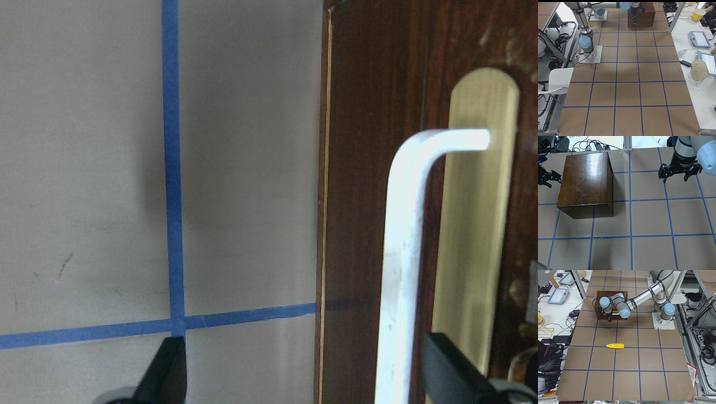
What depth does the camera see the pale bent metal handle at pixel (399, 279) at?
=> The pale bent metal handle at pixel (399, 279) sits about 139 millimeters away.
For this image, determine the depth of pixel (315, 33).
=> Around 274 millimeters.
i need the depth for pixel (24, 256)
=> About 249 millimeters from the camera.
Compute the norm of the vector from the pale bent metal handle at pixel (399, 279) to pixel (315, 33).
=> It comes to 199 millimeters.
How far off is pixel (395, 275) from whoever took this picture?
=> Estimated at 141 millimeters.
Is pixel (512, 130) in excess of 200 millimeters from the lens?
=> no
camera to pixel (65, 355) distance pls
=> 267 millimeters from the camera.
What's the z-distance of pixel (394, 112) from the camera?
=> The depth is 199 millimeters.
